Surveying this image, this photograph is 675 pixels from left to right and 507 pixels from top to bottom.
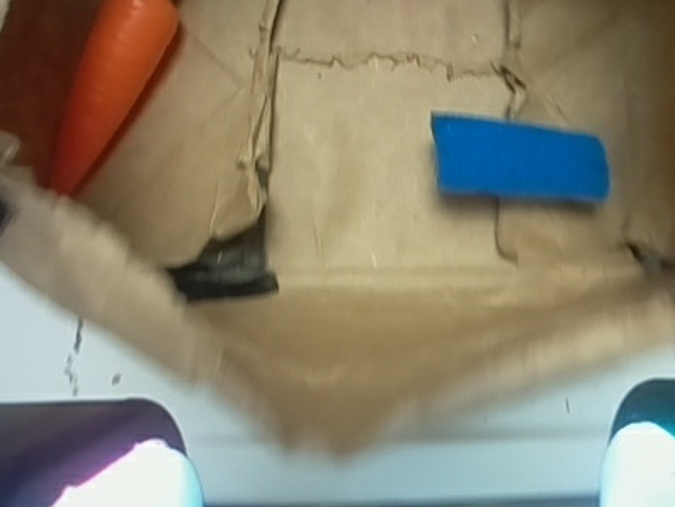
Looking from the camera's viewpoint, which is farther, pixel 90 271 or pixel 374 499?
pixel 374 499

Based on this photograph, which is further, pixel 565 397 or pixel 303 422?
pixel 565 397

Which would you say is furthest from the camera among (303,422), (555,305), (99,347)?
(99,347)

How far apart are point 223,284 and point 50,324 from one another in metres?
0.082

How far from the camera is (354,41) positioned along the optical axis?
0.241m

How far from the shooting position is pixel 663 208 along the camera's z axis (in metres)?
0.209

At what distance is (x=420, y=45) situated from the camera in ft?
0.787

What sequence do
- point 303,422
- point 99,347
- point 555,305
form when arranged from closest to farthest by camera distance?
point 303,422, point 555,305, point 99,347

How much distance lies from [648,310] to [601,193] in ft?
0.357

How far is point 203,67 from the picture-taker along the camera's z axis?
9.58 inches

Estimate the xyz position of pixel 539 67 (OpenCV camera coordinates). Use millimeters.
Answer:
(87, -80, 233)

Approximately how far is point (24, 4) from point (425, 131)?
0.578 feet

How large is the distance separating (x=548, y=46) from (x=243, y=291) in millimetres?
166

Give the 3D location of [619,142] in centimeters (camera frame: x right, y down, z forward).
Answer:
(12.2, -4.8, 23.1)

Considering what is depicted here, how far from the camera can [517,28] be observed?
0.742 feet

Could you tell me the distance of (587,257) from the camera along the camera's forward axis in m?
0.228

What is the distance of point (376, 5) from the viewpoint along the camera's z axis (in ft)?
0.790

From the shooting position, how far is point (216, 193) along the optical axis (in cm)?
23.8

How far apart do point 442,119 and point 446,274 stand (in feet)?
0.216

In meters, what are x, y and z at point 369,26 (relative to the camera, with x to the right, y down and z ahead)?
(0.014, -0.099, 0.241)

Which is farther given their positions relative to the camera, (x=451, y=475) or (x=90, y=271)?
(x=451, y=475)

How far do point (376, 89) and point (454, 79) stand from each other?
34mm

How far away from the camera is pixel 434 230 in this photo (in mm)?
239
